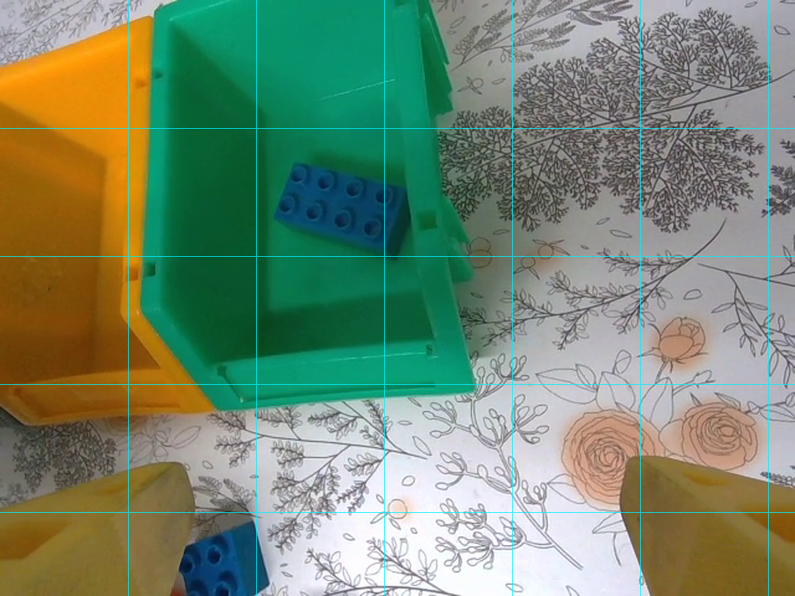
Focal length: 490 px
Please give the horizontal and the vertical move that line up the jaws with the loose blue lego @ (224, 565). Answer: Correction is 83 millimeters left and 135 millimeters down.
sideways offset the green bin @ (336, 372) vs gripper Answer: For the green bin @ (336, 372): 27 millimeters left.
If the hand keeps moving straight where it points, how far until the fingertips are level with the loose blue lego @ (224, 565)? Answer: 81 millimeters in the pointing direction.
